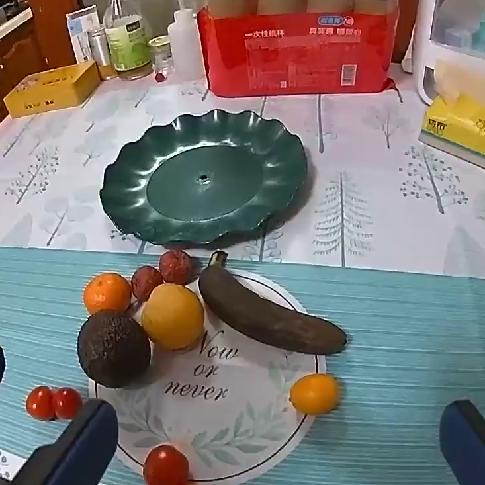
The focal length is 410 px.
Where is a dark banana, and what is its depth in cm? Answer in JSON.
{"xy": [286, 329], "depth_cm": 31.7}
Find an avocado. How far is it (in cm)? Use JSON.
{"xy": [113, 344], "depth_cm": 28.6}
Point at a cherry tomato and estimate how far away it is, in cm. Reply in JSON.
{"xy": [165, 472], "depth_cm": 25.7}
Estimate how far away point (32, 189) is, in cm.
48.4
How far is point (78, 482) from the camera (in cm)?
8.6
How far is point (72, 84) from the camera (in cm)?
58.4
